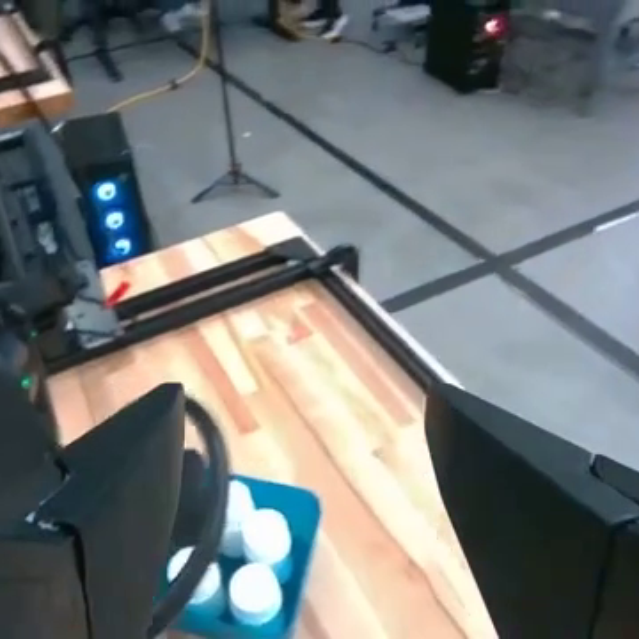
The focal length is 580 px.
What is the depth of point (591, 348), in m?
1.854
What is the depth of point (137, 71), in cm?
430.0
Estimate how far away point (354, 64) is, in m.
4.027
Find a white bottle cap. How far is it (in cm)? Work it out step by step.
Position in the image: (256, 591)
Opposite edges: (229, 594), (281, 594)
Apparent size = 281 - 229 = 52 px
True size: about 3.9 cm
Depth = focal length * true size / apparent size = 580 * 3.9 / 52 = 43.5 cm
